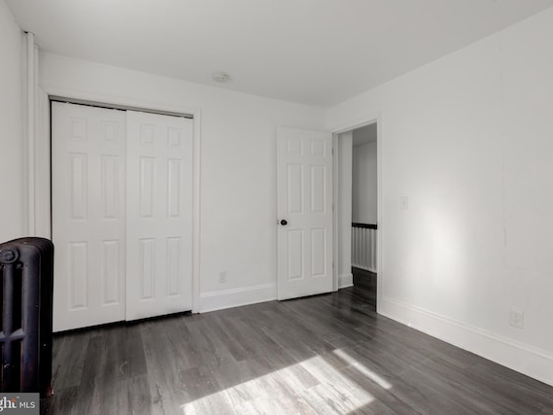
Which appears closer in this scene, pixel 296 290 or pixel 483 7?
pixel 483 7

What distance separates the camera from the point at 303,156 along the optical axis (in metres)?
3.72

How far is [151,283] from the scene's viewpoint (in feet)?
9.90

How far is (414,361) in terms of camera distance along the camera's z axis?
7.13 ft

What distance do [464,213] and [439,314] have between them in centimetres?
95

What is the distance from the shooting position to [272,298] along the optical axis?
3601mm

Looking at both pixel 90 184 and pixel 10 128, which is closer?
pixel 10 128

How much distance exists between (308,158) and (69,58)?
2.65 m

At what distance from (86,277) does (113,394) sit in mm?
1333

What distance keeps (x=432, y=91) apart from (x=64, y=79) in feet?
11.1

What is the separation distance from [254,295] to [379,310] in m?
1.46

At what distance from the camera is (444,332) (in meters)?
2.52

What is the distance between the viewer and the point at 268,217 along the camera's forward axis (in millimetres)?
3607

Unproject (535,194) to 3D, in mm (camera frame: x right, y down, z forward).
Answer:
(1833, -89, 1978)

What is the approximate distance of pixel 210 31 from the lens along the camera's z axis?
2228 millimetres

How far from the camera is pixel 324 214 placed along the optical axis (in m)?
3.85

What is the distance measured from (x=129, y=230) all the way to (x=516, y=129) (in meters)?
3.46

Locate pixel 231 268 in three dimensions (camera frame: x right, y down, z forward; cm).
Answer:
(-52, 72, 337)

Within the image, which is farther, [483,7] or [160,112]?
[160,112]

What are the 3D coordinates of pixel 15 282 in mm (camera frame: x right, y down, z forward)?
(-1339, 384, 1498)

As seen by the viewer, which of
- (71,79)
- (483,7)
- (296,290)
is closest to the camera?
(483,7)

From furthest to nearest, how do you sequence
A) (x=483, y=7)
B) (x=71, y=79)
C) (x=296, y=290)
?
(x=296, y=290)
(x=71, y=79)
(x=483, y=7)

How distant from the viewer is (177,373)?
2.04 metres
